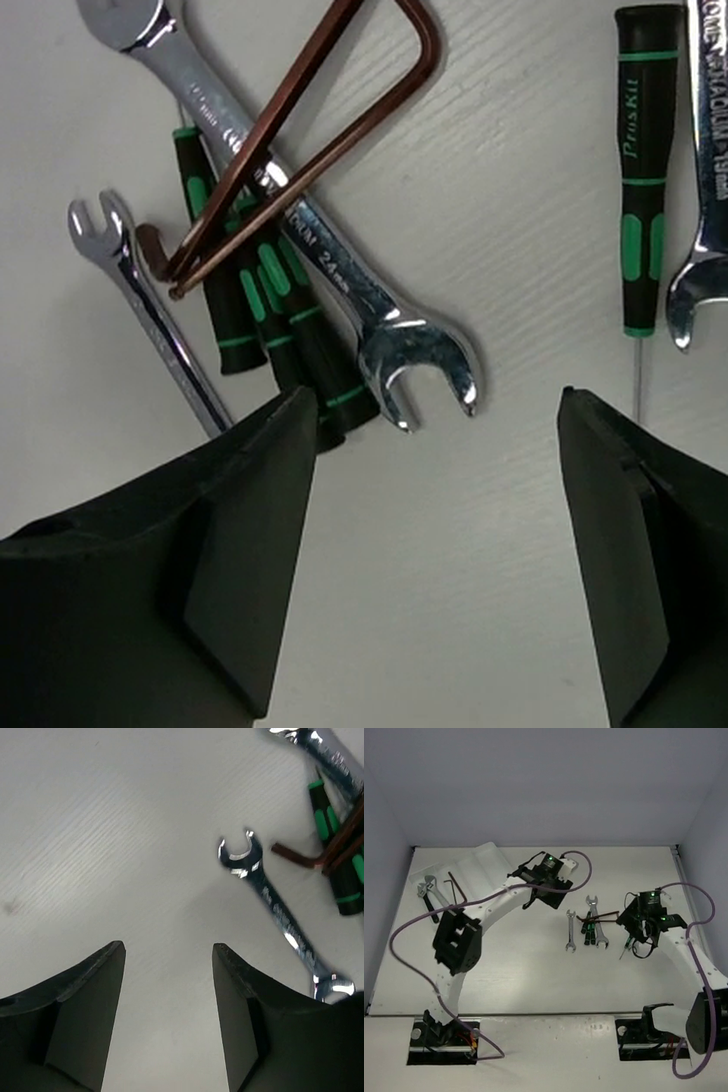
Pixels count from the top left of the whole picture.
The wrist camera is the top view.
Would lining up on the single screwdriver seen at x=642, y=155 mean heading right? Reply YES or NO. YES
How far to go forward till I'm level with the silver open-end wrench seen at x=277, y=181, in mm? About 116 millimetres
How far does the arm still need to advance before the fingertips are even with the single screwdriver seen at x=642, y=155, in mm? About 78 millimetres
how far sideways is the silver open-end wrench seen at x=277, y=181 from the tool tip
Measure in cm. 5.8 centimetres left
